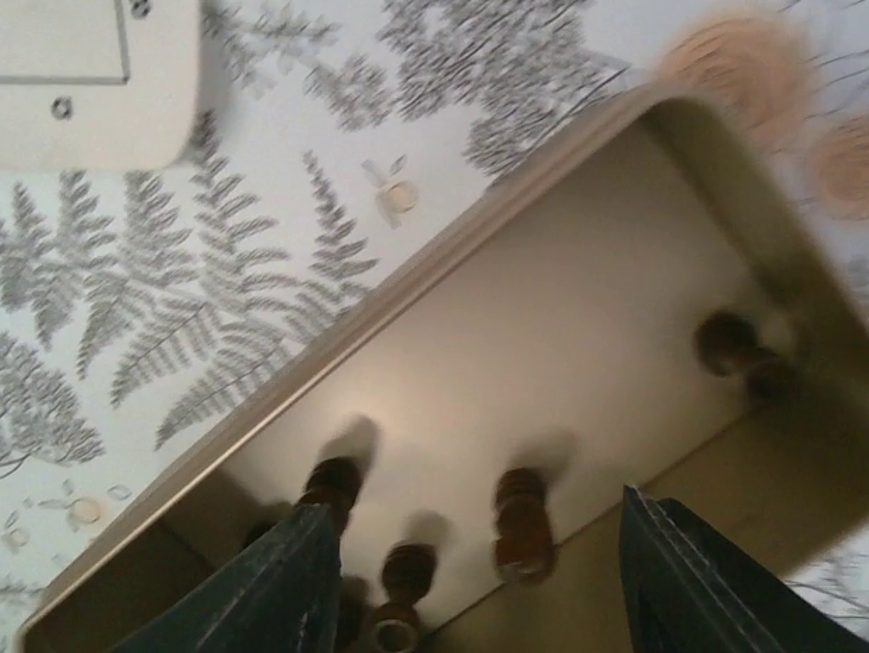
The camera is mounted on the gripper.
Still short of the board at 44,69 after the jaws advance 6 cm straight ahead? Answer: yes
Does the board at 44,69 lie on the left-hand or right-hand side of the gripper? Answer: left
Along the gripper frame's vertical axis, how far is the board at 44,69 from where the gripper points? Answer: 6.5 cm up
